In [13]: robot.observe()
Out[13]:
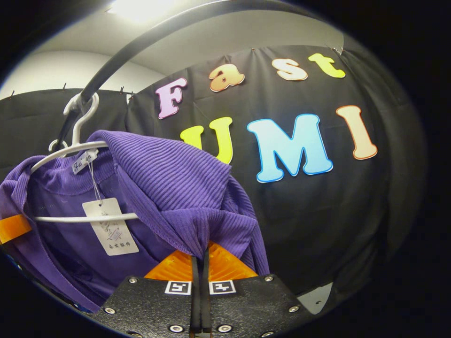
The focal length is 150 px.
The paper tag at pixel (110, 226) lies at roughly 0.135 meters from the camera.
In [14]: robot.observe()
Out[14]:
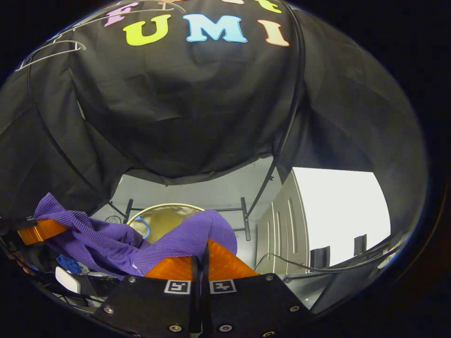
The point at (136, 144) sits 0.907 meters from the camera.
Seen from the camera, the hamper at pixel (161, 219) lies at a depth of 0.506 meters.
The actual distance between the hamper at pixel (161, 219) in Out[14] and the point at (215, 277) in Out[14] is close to 0.513 meters.
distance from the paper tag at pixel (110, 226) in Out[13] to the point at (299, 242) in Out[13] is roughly 0.733 meters
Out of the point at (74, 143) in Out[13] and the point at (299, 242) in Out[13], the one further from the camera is the point at (299, 242) in Out[13].
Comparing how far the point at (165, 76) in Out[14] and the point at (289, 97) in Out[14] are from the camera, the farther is the point at (289, 97) in Out[14].
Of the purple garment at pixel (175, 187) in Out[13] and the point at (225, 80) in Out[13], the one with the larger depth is the point at (225, 80) in Out[13].
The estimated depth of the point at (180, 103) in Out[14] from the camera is 0.772 meters.
